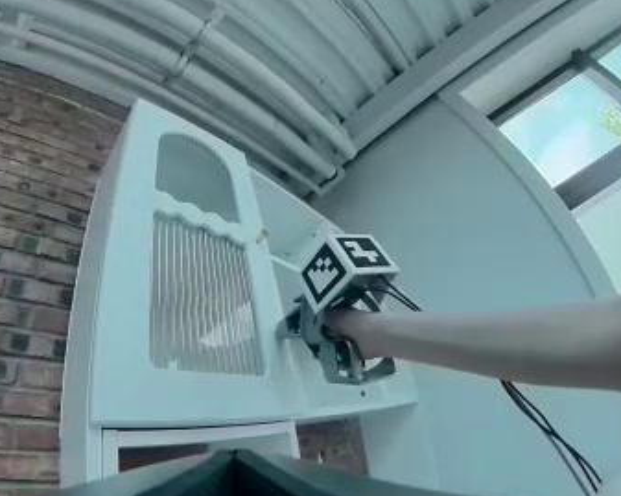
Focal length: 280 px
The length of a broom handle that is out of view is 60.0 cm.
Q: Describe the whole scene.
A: A pale cabinet with a ribbed, see-through panel in its door stands near a brick wall, under a ceiling with exposed pipes. A person's arm reaches in from the right, holding a gripper device topped with a cube that has black-and-white markers on it. A window is at the upper right.
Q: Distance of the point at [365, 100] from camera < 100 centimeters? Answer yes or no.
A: No
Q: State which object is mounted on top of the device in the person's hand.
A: A cube with black-and-white markers
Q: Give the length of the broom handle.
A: 60.0 cm
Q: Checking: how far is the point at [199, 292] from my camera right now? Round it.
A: 35 centimeters from the camera.
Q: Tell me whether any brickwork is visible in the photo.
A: Yes, there is brickwork on the left side.
